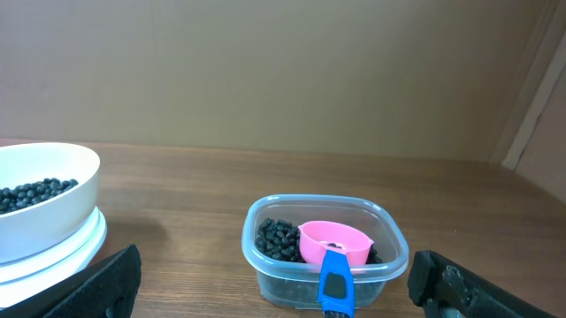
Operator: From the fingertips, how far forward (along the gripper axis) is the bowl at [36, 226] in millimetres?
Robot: 133
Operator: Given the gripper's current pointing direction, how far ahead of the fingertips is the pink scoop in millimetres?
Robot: 186
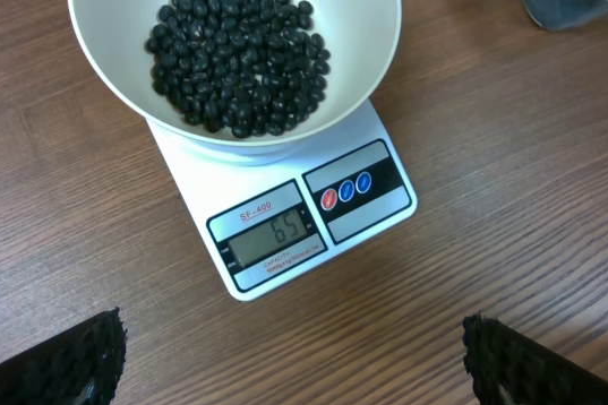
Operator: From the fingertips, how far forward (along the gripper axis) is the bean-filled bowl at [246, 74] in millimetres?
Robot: 181
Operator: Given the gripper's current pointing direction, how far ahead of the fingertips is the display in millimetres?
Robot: 149
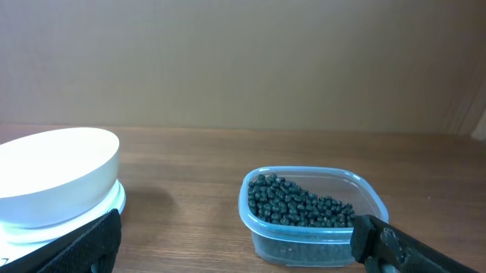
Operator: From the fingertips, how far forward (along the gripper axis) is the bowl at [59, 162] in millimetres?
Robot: 250
